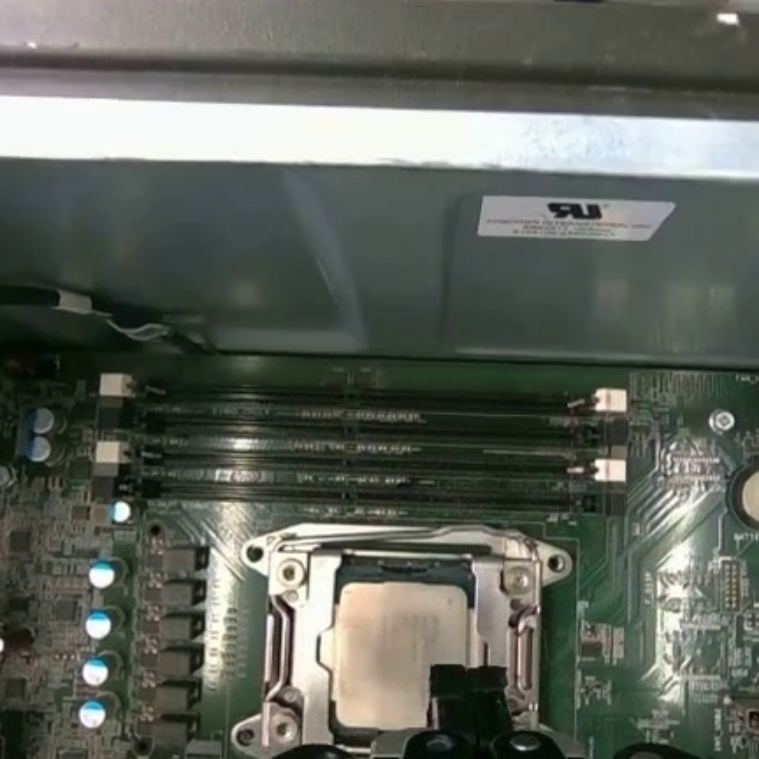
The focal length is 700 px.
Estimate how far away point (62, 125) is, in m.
0.075
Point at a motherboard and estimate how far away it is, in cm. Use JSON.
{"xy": [120, 522], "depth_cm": 21.8}
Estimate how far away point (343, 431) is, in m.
0.219
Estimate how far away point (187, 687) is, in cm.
20.9
